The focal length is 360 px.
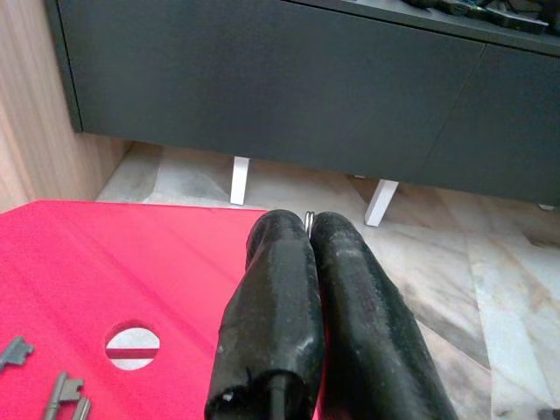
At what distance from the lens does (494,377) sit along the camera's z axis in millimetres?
732

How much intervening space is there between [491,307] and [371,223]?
1.165 feet

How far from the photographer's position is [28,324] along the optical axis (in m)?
0.204

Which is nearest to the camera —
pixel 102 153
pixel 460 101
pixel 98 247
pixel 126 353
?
pixel 126 353

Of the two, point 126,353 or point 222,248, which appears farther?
point 222,248

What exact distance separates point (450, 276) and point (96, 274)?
0.901 metres

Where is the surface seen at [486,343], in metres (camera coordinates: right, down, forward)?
(0.459, 0.306, 0.789)

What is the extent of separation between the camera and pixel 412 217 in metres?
1.081

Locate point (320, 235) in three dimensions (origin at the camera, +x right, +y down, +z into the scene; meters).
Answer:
(0.009, 0.007, 0.081)

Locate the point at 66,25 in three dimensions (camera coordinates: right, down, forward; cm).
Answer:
(-36.9, -31.1, 61.3)

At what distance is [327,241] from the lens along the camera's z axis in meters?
0.077

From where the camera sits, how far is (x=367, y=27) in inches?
24.33

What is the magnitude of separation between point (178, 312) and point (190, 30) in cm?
55.0

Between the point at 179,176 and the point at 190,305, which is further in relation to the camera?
the point at 179,176

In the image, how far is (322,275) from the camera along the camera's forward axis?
6.8 cm

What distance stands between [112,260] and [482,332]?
848mm

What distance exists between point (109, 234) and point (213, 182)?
77.3 cm

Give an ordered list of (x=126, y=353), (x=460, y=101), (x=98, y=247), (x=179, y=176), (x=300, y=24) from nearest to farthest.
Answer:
(x=126, y=353), (x=98, y=247), (x=300, y=24), (x=460, y=101), (x=179, y=176)

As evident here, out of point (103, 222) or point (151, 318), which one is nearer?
point (151, 318)

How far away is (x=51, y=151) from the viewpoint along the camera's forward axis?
0.670 m

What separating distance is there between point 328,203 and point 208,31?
586mm

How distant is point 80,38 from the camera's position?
62.6 centimetres

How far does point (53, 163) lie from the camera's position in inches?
26.97
